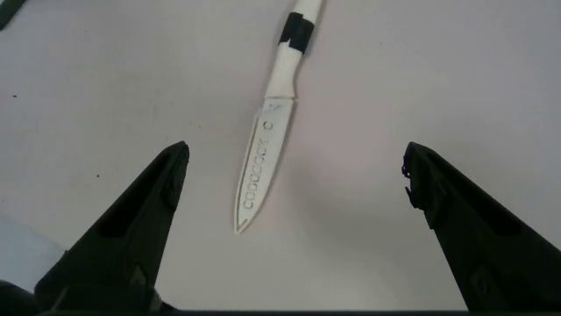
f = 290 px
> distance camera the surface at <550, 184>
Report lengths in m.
The surface at <550, 184> sits about 0.231 m away.
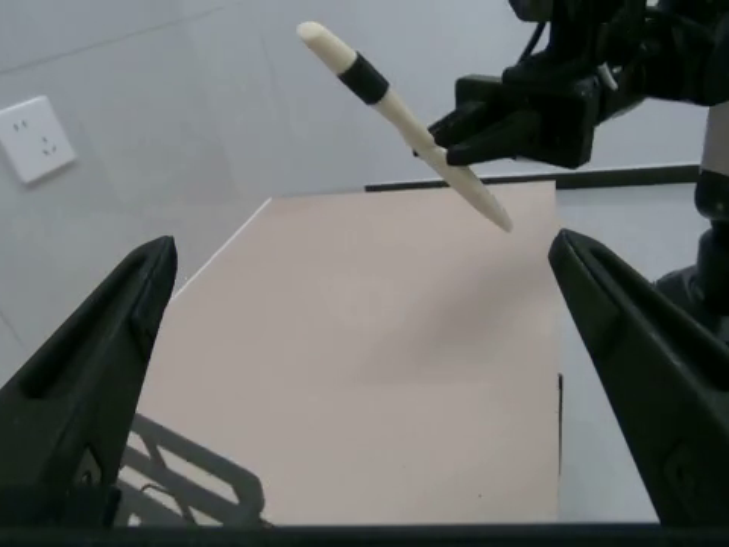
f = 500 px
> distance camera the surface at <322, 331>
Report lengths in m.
The surface at <322, 331> sits about 0.744 m away.
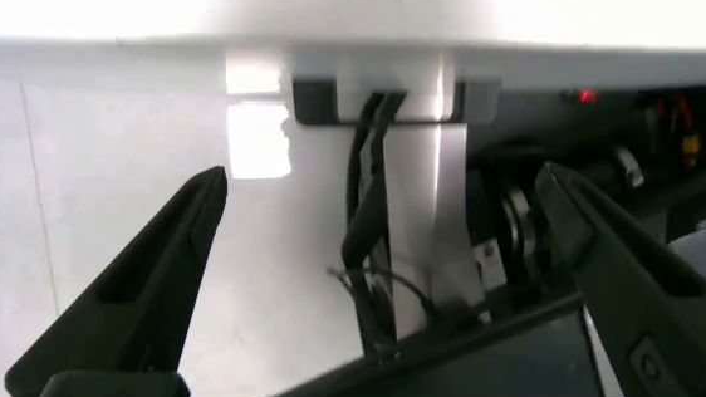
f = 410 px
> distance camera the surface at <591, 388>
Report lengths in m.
The surface at <591, 388> sits about 0.231 m away.
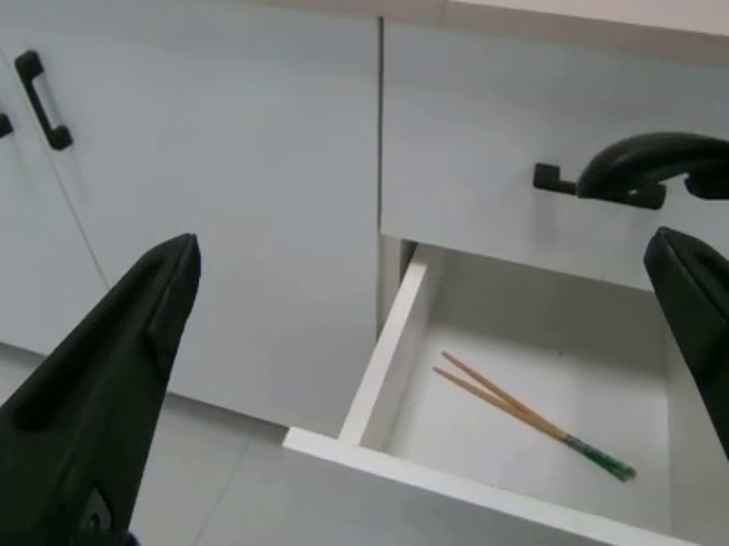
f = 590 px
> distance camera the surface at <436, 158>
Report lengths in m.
The surface at <436, 158> sits about 0.515 m away.
